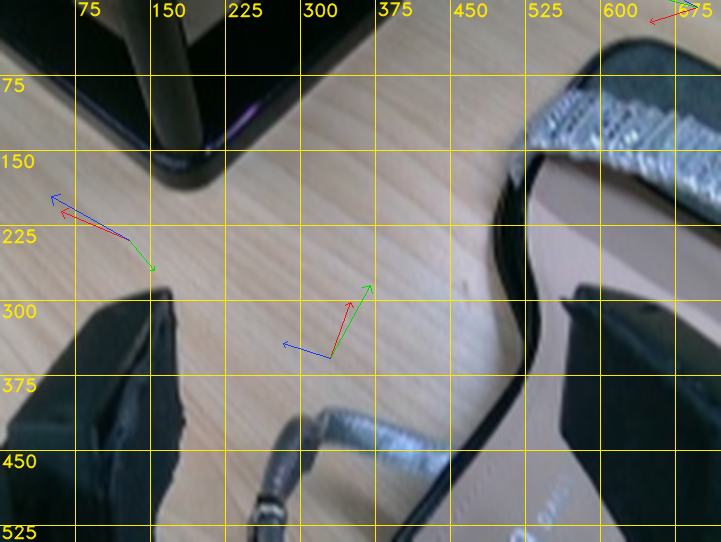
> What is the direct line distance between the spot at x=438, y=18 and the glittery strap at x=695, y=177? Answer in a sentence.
A string stretched from the spot at x=438, y=18 to the glittery strap at x=695, y=177 would measure 12.1 centimetres.
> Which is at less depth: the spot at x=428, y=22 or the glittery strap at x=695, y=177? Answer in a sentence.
Checking the spot at x=428, y=22 against the glittery strap at x=695, y=177, the one with less depth is the glittery strap at x=695, y=177.
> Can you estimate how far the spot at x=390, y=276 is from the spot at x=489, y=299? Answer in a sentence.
Measured in 3D, the distance from the spot at x=489, y=299 to the spot at x=390, y=276 is 3.2 centimetres.
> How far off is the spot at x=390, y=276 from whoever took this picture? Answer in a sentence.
The camera sees the spot at x=390, y=276 at a depth of 23.8 centimetres.
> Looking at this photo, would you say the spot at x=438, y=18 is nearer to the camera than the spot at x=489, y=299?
Nope
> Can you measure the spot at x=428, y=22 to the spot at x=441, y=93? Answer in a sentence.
The distance of the spot at x=428, y=22 from the spot at x=441, y=93 is about 3.3 centimetres.
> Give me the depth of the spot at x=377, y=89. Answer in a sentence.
The spot at x=377, y=89 appears at a camera distance of 26.8 centimetres.
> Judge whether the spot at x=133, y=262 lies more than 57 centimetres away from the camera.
Nope
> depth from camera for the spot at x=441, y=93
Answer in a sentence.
Measured from the camera, the spot at x=441, y=93 is 26.9 centimetres away.
